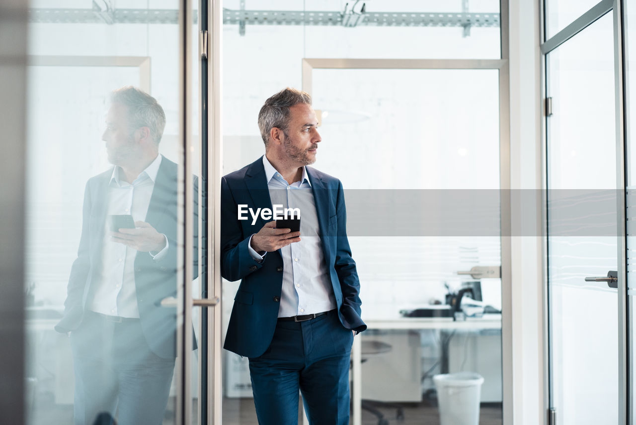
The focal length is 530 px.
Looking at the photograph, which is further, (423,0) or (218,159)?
(423,0)

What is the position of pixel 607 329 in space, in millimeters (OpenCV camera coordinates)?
(1265, 511, 2299)

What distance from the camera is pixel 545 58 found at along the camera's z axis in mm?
2727

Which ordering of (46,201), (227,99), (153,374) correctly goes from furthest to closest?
(227,99), (153,374), (46,201)

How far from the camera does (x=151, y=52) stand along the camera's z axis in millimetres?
1223

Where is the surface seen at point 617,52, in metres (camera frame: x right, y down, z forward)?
(1.25, -0.66, 2.19)

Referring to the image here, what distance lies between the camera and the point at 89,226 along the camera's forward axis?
871 millimetres

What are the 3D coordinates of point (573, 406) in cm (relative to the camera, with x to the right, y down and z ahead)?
(123, 93, 254)

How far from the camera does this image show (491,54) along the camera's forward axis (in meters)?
2.81

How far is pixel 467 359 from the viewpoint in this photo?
279 cm

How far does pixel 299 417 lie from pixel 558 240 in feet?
5.13

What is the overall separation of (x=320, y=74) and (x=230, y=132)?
1.83 ft

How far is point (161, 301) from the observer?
1.32m

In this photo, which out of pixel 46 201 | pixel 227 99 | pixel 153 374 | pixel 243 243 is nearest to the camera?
pixel 46 201

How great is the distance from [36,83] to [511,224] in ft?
8.18

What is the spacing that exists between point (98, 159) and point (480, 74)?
7.74 feet

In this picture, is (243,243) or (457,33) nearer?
(243,243)

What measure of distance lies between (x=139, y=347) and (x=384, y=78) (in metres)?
2.02

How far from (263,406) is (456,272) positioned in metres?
1.29

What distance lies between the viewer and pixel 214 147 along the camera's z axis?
2086mm

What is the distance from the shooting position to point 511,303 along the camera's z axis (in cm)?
278

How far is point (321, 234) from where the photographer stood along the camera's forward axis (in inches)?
83.3

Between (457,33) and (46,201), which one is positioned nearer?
(46,201)
